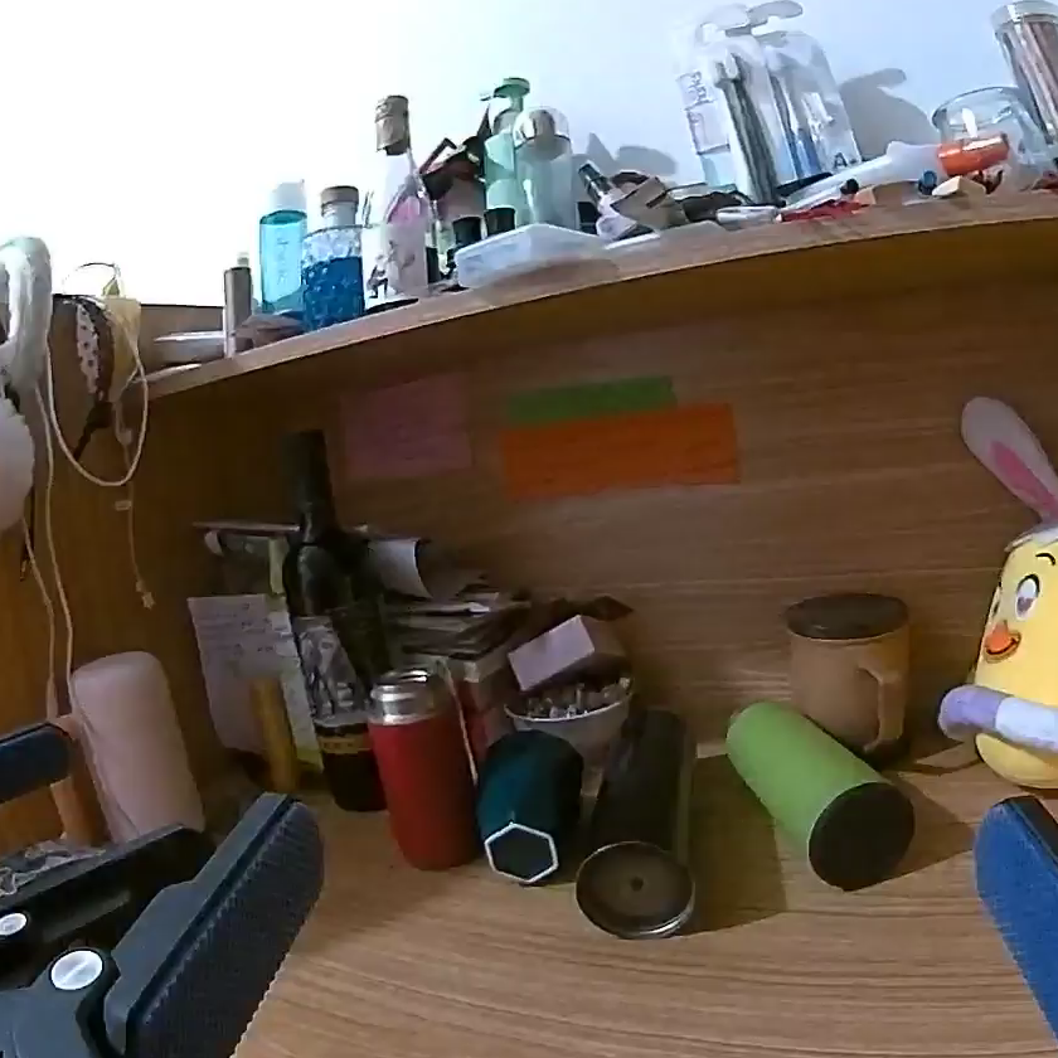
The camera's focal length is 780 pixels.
Prompt: Is the breadth of the light green tumbler at (852, 821) smaller than 4 centimetres?
[1] Yes
[2] No
Response: [2] No

Prompt: What is the distance between the camera and the red bottle at (418, 731)?
[1] 167.1 centimetres
[2] 87.6 centimetres
[3] 45.9 centimetres
[4] 24.1 centimetres
Response: [3] 45.9 centimetres

Prompt: Can you measure the light green tumbler at (852, 821) to the red bottle at (418, 731)?
[1] 6.1 centimetres
[2] 12.7 centimetres
[3] 3.0 centimetres
[4] 26.2 centimetres
Response: [4] 26.2 centimetres

